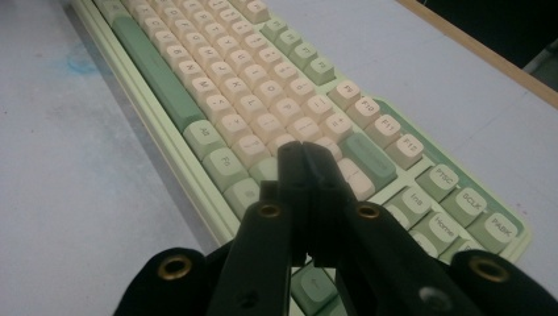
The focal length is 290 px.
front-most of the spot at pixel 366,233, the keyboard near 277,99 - the spot at pixel 366,233
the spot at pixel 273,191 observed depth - 3.4 inches
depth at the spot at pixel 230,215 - 5.7 inches
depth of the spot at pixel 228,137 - 6.6 inches
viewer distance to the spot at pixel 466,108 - 11.2 inches
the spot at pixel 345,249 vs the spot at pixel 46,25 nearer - the spot at pixel 345,249
